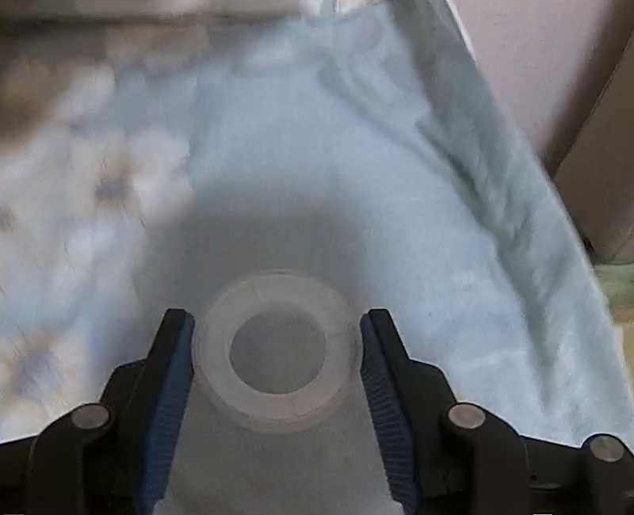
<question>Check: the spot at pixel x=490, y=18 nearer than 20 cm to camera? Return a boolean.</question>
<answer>False</answer>
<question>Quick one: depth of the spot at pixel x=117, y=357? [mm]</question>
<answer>236 mm.</answer>
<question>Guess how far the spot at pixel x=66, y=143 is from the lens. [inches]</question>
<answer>11.6 in.</answer>
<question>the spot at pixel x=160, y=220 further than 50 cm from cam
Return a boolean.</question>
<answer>False</answer>
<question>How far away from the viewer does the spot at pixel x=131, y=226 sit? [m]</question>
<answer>0.270 m.</answer>
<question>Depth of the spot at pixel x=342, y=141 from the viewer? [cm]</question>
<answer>28.5 cm.</answer>
